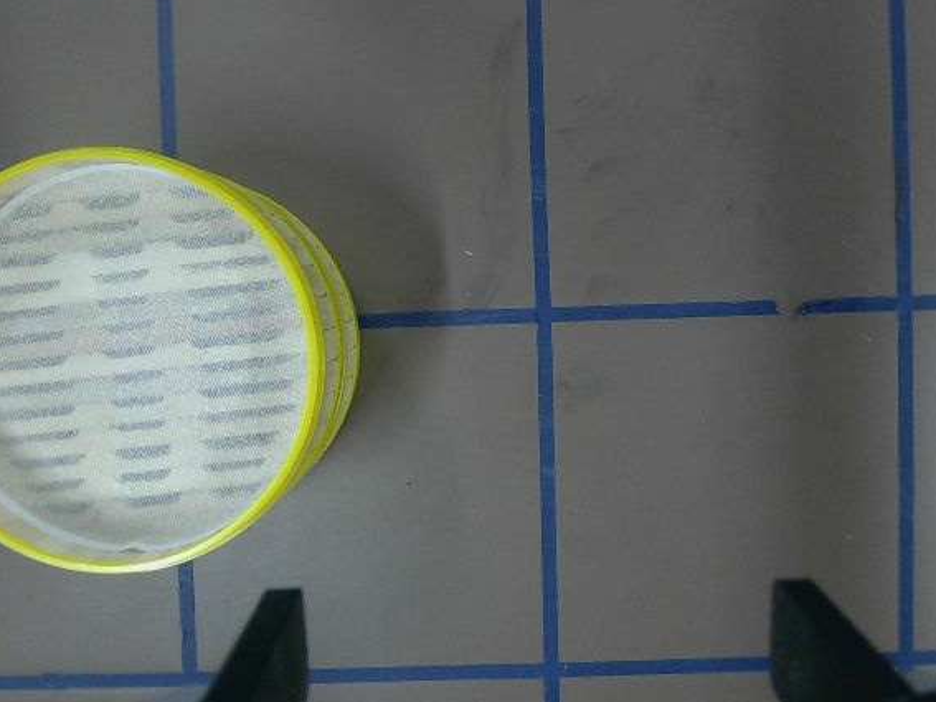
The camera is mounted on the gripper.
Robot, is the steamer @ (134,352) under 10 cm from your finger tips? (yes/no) No
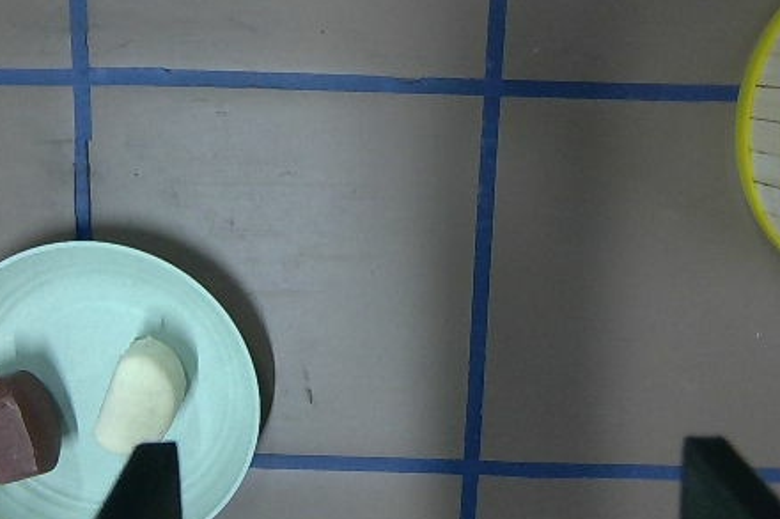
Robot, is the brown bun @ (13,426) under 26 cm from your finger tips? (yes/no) No
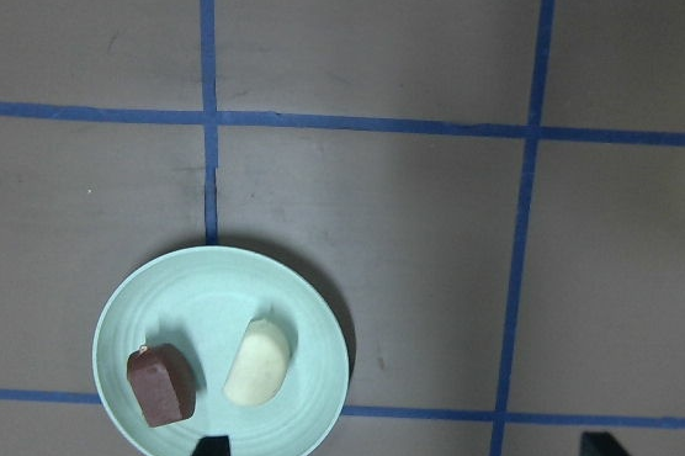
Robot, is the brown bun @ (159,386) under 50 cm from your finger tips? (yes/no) Yes
